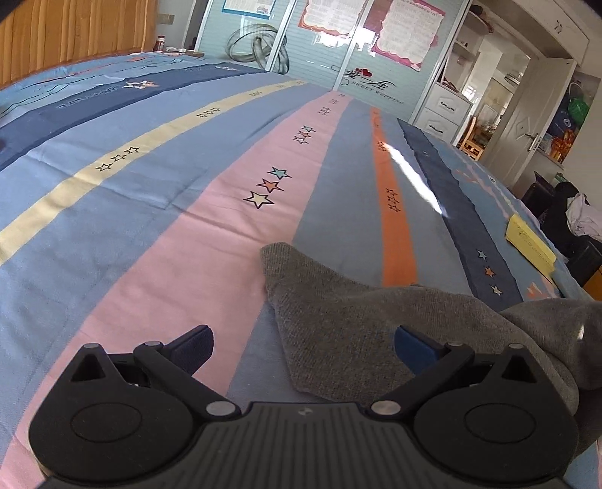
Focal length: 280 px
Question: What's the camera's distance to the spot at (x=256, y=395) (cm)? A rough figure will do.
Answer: 18 cm or so.

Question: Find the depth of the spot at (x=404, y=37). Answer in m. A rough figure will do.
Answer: Close to 1.62 m.

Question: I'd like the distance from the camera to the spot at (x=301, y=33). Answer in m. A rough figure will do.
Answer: About 1.74 m.

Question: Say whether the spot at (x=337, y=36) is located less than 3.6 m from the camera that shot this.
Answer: Yes.

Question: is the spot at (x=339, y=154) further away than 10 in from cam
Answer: Yes.

